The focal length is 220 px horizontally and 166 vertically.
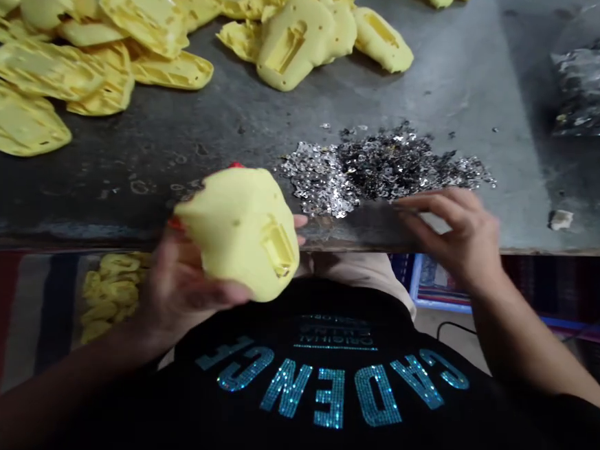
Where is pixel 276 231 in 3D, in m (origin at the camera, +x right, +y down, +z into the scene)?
(-0.014, 0.006, 0.151)

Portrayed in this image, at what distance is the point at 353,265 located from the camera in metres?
0.373

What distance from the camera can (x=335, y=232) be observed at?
0.250 meters

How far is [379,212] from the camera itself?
0.258 m

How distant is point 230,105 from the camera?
0.953ft

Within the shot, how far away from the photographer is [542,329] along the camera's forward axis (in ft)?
0.618

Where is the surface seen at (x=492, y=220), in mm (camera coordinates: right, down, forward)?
(207, -6, 205)

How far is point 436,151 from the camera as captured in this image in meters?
0.277

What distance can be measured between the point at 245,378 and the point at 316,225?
17.3 cm

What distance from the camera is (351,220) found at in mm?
255

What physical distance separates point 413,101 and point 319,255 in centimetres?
35.0

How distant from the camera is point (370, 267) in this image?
37.3 cm

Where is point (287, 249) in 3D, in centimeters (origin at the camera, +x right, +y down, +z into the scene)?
(-0.7, 2.4, 16.3)

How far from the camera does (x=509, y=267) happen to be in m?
0.705
